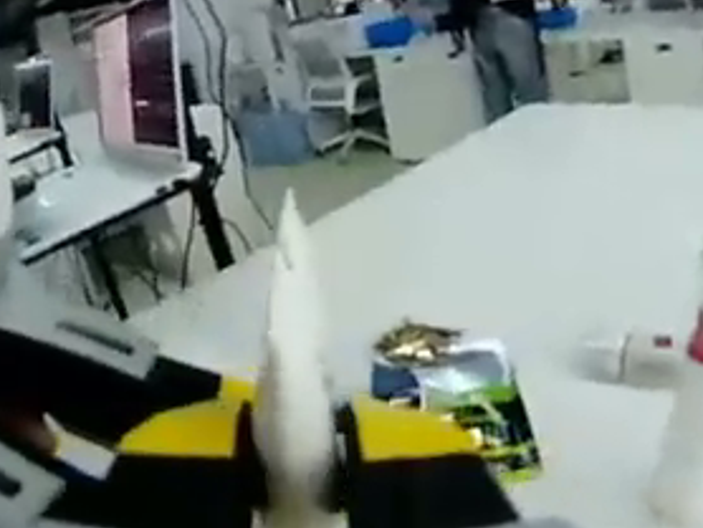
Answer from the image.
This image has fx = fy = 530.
Q: What distance is the tube near column 297, row 370 from the camera at? Report lengths in m. Use a full sentence.
A: From where the picture was taken, the tube near column 297, row 370 is about 0.11 metres away.
Q: What distance is the surface at column 97, row 521 from the camera at? Report lengths in m. Use a full sentence.
A: From where the picture was taken, the surface at column 97, row 521 is about 0.07 metres away.
Q: What distance is the surface at column 266, row 193 from the camera at? Report lengths in m. Use a full sentence.
A: From where the picture was taken, the surface at column 266, row 193 is about 3.23 metres away.
Q: What distance is the surface at column 413, row 61 from the camera at? Report lengths in m. Use a full sentence.
A: From where the picture was taken, the surface at column 413, row 61 is about 2.83 metres away.
